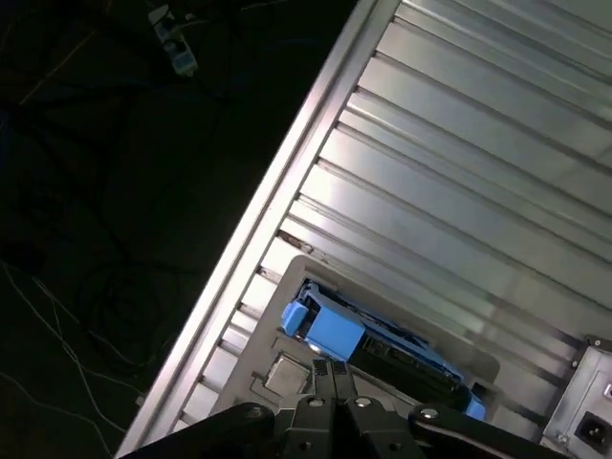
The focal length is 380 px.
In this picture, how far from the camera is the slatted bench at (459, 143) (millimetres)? Roughly 363 millimetres.
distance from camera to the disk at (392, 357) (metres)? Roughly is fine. Roughly 0.20 metres.
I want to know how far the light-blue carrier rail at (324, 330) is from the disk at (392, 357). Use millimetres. Roughly 40 millimetres.
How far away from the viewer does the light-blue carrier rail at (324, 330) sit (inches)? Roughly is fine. Roughly 8 inches.
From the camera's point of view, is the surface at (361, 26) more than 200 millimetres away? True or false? True.
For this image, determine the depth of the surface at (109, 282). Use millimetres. Roughly 1213 millimetres.
